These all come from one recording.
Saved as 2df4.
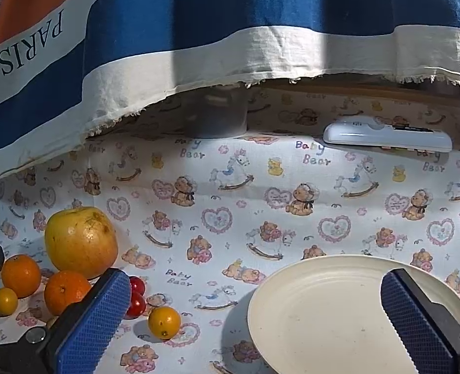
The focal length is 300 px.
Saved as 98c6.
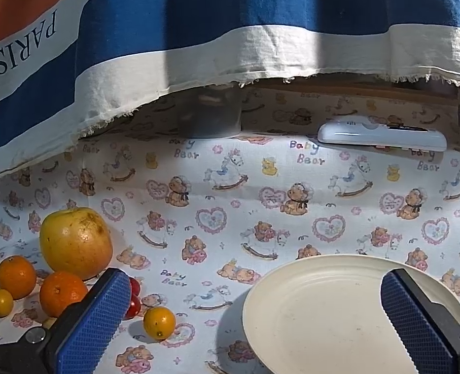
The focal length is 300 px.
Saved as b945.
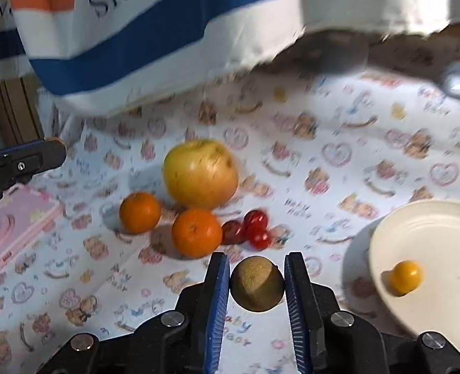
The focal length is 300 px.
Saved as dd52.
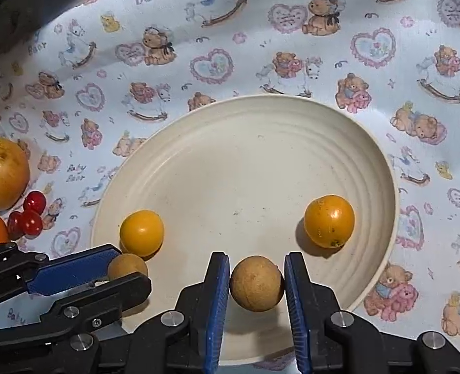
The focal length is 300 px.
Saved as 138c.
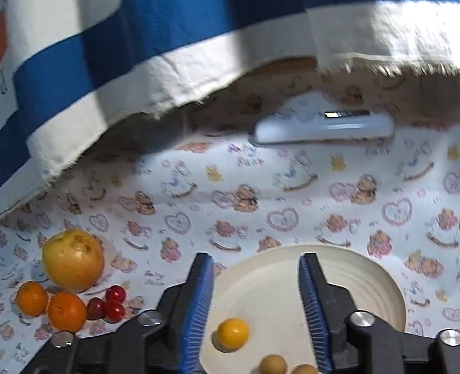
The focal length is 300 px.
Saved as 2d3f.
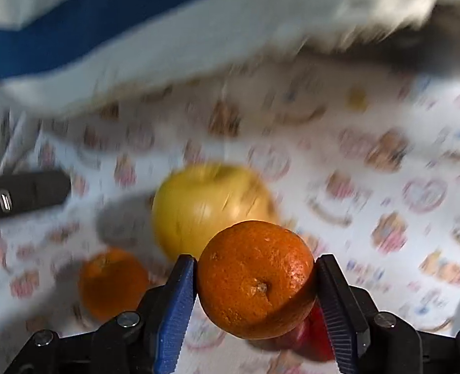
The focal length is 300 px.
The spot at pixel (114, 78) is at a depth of 19.3 cm.
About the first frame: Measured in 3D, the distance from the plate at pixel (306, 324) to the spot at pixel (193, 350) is 9.7 cm.
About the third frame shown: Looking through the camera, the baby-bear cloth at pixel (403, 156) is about 29.5 cm away.
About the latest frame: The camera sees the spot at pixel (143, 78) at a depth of 18.4 cm.
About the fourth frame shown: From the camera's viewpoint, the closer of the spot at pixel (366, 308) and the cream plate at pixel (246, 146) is the spot at pixel (366, 308).
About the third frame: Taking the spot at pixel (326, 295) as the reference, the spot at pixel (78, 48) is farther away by 26.7 cm.
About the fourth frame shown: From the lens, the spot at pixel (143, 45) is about 22.2 cm away.
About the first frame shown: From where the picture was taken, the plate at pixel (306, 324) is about 23.4 cm away.
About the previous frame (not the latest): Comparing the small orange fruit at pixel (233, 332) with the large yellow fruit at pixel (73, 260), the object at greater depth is the large yellow fruit.
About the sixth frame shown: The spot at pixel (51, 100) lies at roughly 21.6 cm from the camera.
